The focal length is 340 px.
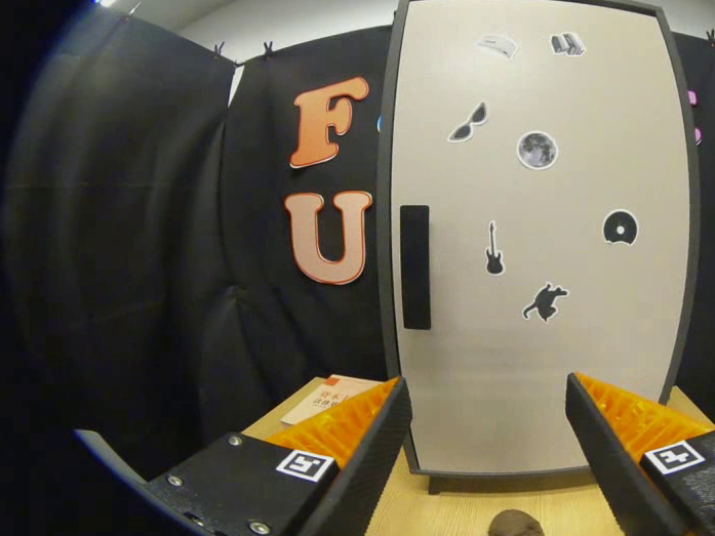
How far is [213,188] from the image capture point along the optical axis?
4.208ft

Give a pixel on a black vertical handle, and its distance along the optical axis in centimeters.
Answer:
[414,266], 34.0 centimeters

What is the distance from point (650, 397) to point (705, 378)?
2.561ft

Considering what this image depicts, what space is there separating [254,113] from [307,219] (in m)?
0.590

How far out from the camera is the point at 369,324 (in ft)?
3.521

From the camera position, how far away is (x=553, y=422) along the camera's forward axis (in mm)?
345

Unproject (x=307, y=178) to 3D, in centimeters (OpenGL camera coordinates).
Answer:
(-18.7, 33.6, -111.3)

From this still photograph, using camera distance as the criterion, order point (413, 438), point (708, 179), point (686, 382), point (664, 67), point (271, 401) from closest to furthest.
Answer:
point (664, 67)
point (413, 438)
point (708, 179)
point (686, 382)
point (271, 401)

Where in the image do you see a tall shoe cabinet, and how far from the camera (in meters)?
[535,352], 0.336 meters

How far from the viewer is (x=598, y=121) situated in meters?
0.262

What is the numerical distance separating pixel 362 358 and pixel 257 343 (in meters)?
0.469

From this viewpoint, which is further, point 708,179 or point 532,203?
point 708,179

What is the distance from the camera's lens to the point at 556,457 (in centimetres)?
35.4

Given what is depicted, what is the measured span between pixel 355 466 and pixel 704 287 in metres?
1.086

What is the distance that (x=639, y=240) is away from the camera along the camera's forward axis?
0.267 m

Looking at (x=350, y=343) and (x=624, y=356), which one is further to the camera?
(x=350, y=343)

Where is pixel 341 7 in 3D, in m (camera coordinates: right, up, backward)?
(-0.218, 1.218, -1.019)

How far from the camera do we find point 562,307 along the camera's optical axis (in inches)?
12.41

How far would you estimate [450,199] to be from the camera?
0.343 m
